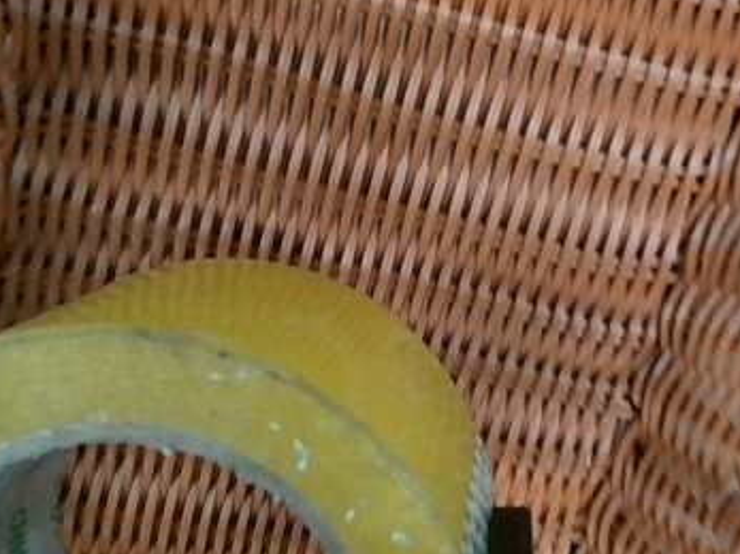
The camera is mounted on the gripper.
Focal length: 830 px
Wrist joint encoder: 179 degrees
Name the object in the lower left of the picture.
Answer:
A roll of yellow tape
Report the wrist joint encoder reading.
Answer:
179 degrees
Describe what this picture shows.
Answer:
A roll of yellow tape lies in front of a brown woven wicker surface, with a small dark object at the bottom edge.
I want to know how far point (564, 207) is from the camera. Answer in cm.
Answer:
About 21 cm.
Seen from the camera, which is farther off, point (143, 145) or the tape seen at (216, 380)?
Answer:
Point (143, 145).
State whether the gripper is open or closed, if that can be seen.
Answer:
Can't tell from this view
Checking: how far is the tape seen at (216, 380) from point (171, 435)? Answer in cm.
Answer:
About 1 cm.
